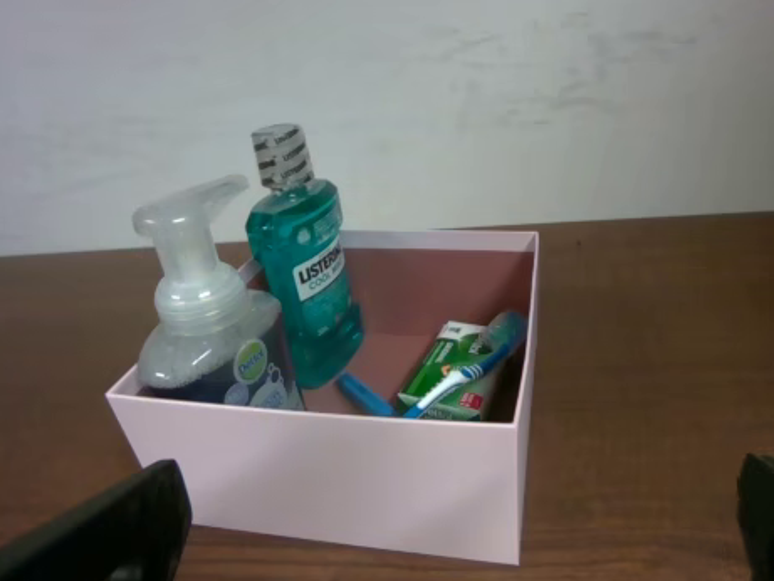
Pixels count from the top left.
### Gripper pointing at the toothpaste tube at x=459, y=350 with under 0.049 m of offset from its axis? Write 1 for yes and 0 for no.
0

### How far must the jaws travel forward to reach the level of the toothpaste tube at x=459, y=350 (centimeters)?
24.9 cm.

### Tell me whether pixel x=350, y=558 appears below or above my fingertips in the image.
Below.

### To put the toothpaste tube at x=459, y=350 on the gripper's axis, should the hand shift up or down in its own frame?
Down.

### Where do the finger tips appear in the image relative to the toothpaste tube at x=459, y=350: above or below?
Below.

